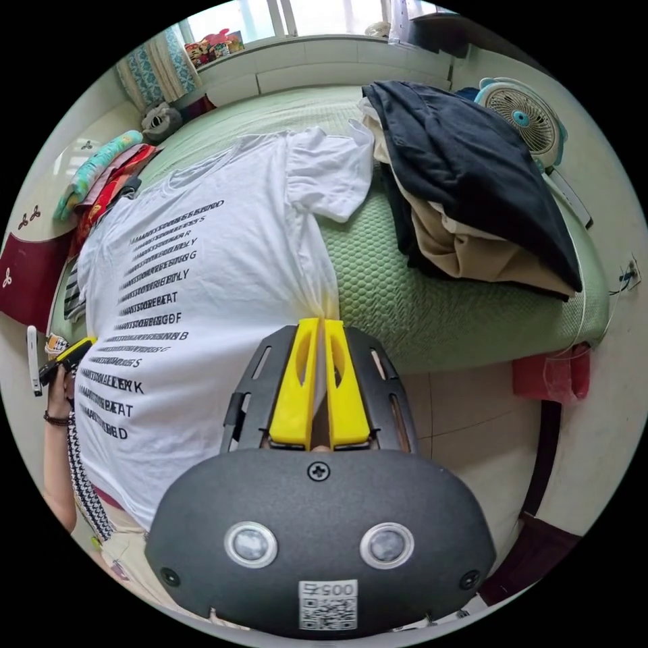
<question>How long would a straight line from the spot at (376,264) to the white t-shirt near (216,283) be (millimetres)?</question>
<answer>178 mm.</answer>
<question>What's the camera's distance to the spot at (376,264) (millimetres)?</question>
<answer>181 mm.</answer>
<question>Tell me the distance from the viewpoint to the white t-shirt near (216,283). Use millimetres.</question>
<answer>193 mm.</answer>
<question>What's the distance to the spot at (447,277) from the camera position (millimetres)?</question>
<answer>166 mm.</answer>
